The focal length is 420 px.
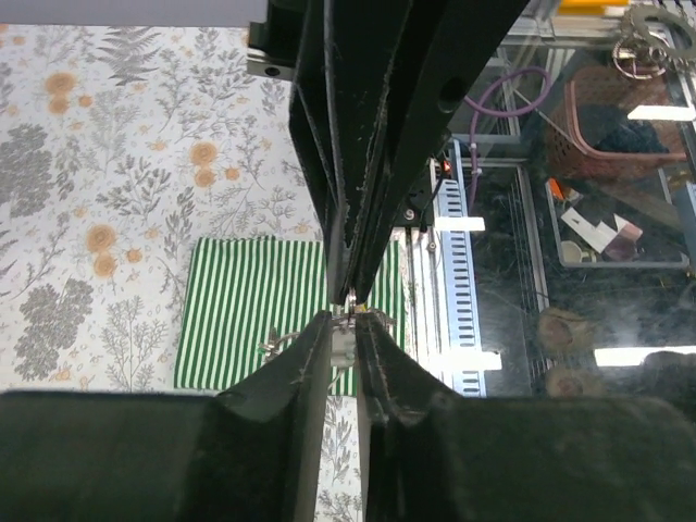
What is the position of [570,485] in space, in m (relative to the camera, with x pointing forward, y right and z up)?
(0.029, 0.015, -0.015)

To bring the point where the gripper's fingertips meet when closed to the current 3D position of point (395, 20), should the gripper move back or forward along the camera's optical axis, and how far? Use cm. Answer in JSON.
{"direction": "back", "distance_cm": 4.8}

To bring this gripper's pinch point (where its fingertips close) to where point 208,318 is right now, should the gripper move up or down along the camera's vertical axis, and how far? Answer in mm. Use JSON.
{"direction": "down", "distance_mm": 45}

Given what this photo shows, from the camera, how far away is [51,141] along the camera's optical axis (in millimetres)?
613

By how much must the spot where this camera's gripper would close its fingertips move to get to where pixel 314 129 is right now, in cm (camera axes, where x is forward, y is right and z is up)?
(-0.1, -0.9, 6.6)

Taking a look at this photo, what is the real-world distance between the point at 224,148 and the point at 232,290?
8.74 inches

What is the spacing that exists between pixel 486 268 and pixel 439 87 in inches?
18.99

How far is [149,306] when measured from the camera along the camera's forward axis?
0.537 m

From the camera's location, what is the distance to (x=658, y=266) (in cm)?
57.9

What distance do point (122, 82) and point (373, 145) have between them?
68.7 centimetres

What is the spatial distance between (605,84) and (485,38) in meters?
0.732

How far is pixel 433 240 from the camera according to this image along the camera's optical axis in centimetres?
57.9

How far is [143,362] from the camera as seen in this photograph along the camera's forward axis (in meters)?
0.514

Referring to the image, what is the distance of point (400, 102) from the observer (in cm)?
11.8

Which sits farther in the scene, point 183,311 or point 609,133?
point 609,133

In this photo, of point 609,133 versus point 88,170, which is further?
point 609,133

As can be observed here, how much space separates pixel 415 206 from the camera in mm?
584

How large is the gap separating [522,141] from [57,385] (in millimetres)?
711

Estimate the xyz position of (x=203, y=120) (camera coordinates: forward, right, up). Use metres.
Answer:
(0.632, -0.220, 0.220)

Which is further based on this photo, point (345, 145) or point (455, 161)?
point (455, 161)

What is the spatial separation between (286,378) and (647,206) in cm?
69.9

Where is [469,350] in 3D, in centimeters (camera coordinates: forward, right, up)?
(53.0, 14.9, -10.6)

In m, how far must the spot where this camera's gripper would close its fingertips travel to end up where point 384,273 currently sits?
0.405

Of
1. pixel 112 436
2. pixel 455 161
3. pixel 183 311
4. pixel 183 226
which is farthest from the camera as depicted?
pixel 455 161

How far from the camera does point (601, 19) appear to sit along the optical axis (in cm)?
72.6

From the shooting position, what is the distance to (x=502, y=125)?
649 millimetres

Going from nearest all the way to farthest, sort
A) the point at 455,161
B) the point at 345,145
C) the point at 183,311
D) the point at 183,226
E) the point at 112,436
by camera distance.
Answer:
1. the point at 112,436
2. the point at 345,145
3. the point at 183,311
4. the point at 183,226
5. the point at 455,161
